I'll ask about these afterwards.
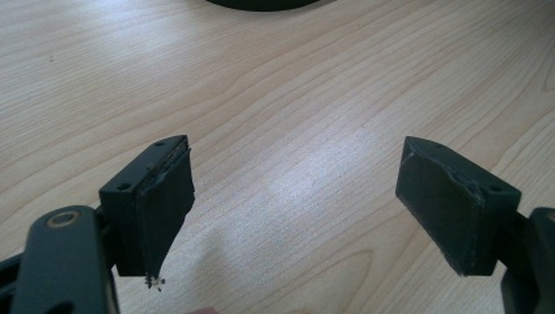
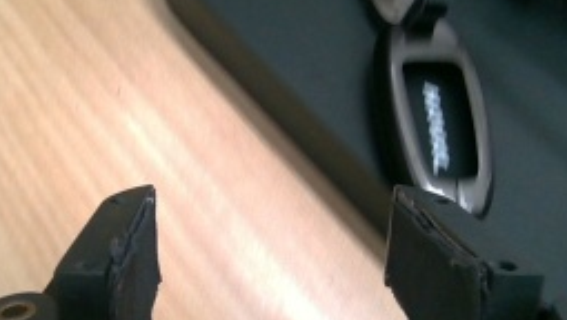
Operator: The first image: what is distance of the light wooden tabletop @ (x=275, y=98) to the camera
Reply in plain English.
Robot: Roughly 17.5 cm.
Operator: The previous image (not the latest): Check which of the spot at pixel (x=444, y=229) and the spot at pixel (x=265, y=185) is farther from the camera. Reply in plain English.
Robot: The spot at pixel (x=265, y=185) lies farther out.
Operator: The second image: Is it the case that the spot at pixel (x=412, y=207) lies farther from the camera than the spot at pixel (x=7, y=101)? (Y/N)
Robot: N
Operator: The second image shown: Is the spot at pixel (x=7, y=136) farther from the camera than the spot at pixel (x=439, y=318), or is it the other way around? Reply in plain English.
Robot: The spot at pixel (x=7, y=136) is further away.
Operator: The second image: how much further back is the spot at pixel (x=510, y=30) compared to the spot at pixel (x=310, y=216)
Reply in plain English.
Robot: Roughly 5.4 cm.
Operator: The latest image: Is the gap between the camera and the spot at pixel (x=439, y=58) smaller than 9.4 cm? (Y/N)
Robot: N
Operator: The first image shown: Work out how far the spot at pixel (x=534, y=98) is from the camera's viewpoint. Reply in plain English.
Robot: 19.1 cm.
